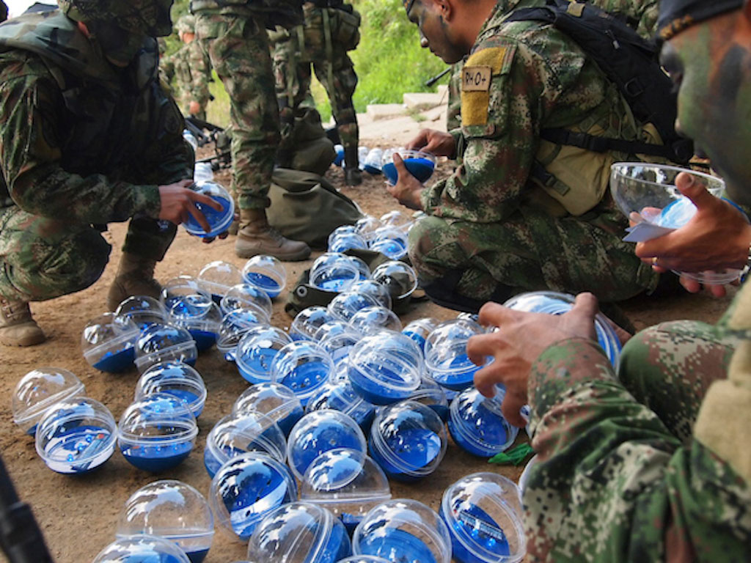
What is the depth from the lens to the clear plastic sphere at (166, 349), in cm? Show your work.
Edge pixels: (134, 348), (197, 348)
True size across the view: about 32.0 cm
Apparent size = 197 - 134 = 63 px
Focal length: about 640 px
Depth = focal length * true size / apparent size = 640 * 32.0 / 63 = 325.1 cm
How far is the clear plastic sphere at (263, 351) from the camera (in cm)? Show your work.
Edge pixels: (275, 326), (245, 380)
True size across the view: about 31.2 cm
Apparent size = sqrt((275 - 245)^2 + (380 - 326)^2) = 62 px
Depth = focal length * true size / apparent size = 640 * 31.2 / 62 = 322.1 cm
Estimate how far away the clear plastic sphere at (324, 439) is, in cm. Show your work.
Edge pixels: (287, 462), (362, 431)
True size across the view: about 31.2 cm
Apparent size = sqrt((362 - 287)^2 + (462 - 431)^2) = 81 px
Depth = focal length * true size / apparent size = 640 * 31.2 / 81 = 246.5 cm
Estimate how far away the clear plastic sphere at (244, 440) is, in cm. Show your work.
Edge pixels: (205, 444), (286, 444)
True size across the view: about 31.8 cm
Apparent size = 286 - 205 = 81 px
Depth = focal length * true size / apparent size = 640 * 31.8 / 81 = 251.3 cm
